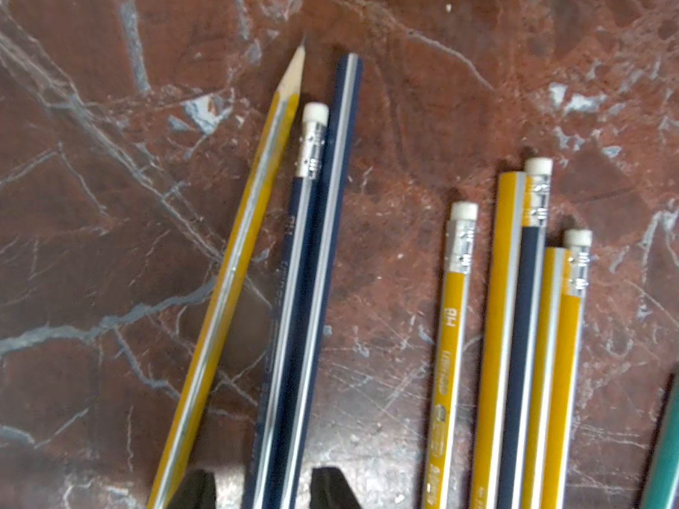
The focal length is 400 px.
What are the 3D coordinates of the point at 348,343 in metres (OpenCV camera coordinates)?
(0.002, 0.025, 0.124)

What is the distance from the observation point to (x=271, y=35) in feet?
0.373

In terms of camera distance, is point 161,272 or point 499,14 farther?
point 499,14

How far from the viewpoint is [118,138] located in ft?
0.334

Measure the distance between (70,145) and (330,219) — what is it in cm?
7.4

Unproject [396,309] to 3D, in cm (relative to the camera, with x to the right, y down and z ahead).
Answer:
(1.6, 1.6, 12.8)

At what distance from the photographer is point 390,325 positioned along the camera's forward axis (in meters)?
0.127

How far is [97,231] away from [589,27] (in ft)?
0.522

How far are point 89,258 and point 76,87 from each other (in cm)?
4.3

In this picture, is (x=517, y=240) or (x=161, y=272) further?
(x=517, y=240)

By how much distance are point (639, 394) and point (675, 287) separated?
0.035 meters

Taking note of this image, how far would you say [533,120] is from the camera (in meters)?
0.139

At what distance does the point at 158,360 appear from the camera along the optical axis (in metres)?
0.107

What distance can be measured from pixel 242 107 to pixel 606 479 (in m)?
0.164

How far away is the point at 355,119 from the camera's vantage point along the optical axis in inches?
4.67

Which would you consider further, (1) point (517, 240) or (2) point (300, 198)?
(1) point (517, 240)

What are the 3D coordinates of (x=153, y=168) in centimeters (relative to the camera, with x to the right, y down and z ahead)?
(-5.2, -2.2, 10.5)

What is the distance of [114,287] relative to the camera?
0.337ft

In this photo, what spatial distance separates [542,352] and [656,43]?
10.0 cm

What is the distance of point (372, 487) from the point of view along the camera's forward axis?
5.03 inches

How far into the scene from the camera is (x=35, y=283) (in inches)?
3.80
